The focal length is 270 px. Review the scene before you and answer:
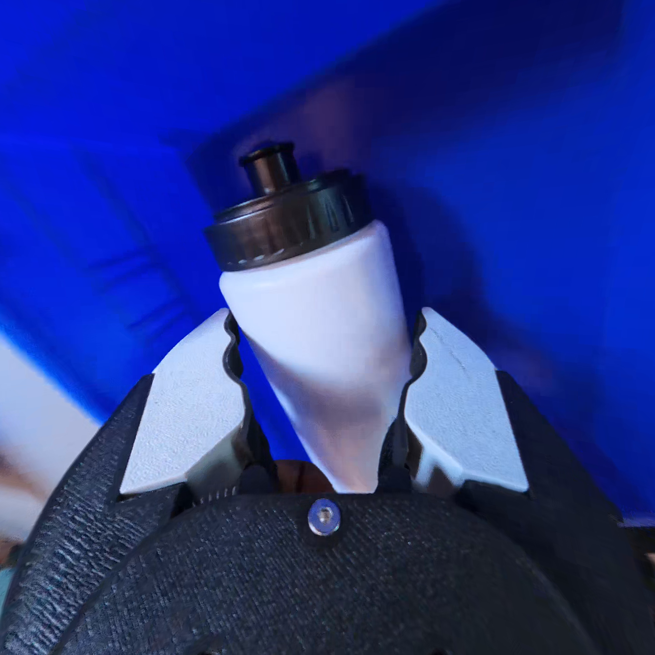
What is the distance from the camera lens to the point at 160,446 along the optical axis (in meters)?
0.07

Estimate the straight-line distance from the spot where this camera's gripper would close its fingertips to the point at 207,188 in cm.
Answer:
8.9

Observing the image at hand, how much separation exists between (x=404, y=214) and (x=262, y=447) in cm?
13.5

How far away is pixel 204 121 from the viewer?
0.12 m

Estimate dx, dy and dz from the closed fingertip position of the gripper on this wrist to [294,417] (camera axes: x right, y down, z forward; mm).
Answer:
(-14, 51, -18)

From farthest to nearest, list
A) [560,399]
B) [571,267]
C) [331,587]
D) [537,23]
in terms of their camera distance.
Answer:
[560,399] → [571,267] → [537,23] → [331,587]

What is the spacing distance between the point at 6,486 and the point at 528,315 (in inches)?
20.85

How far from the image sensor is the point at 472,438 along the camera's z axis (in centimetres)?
6.7

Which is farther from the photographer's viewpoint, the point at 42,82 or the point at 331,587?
the point at 42,82

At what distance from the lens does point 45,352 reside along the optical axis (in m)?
0.08

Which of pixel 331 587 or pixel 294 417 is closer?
pixel 331 587

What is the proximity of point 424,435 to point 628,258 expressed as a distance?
0.457ft

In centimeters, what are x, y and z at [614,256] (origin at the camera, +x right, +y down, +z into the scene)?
(13.7, -3.4, 13.1)

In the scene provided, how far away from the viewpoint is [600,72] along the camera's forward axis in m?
0.10

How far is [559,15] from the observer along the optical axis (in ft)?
0.32

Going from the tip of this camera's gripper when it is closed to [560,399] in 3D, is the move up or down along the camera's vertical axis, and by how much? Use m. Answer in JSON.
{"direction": "down", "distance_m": 0.057}

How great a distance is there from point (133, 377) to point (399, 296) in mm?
103

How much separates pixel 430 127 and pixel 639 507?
245 millimetres

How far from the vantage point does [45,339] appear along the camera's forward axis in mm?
78

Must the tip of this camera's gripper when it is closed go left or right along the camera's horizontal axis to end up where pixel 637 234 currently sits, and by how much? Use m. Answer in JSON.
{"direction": "right", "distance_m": 0.133}

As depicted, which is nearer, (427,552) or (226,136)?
(427,552)

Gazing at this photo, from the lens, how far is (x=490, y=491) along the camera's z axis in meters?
0.06

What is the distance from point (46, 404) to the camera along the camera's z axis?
0.682 ft

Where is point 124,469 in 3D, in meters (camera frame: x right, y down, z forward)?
(-0.045, 0.031, 0.061)

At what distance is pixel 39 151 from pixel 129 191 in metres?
0.03

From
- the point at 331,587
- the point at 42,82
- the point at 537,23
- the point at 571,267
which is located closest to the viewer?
the point at 331,587

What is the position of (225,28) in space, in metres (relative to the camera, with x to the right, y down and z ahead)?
(-0.029, -0.085, 0.078)
